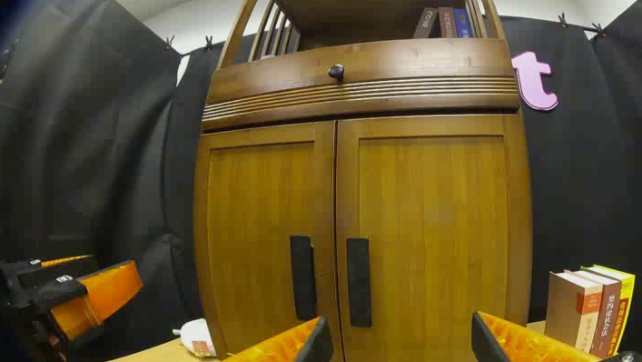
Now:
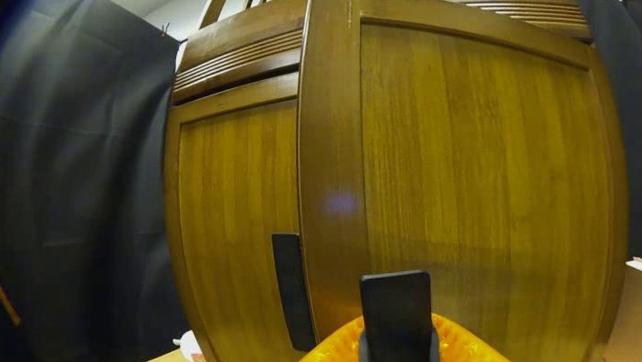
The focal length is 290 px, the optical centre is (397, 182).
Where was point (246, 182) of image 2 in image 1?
[267, 199]
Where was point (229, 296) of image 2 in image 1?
[245, 283]
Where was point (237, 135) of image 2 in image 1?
[260, 164]
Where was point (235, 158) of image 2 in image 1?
[259, 181]
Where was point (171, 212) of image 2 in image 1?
[199, 217]
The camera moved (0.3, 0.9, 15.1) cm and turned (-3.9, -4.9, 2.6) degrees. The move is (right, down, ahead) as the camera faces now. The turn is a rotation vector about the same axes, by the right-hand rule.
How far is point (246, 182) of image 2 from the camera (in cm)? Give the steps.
In image 1: (267, 199)
Lens distortion: too large to triangulate
Depth ≈ 30.2 cm
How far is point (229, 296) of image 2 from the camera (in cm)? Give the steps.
In image 1: (245, 283)
Lens distortion: too large to triangulate
Depth ≈ 30.5 cm
